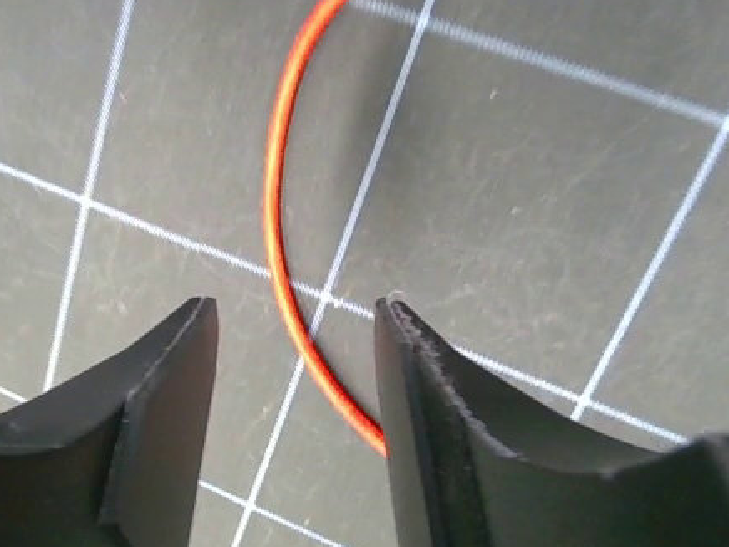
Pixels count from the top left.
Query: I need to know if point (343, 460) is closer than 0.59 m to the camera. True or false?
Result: True.
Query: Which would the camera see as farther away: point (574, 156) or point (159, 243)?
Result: point (159, 243)
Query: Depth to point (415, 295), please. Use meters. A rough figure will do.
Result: 0.25
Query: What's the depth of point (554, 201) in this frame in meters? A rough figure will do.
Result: 0.23
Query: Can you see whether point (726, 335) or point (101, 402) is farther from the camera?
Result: point (726, 335)
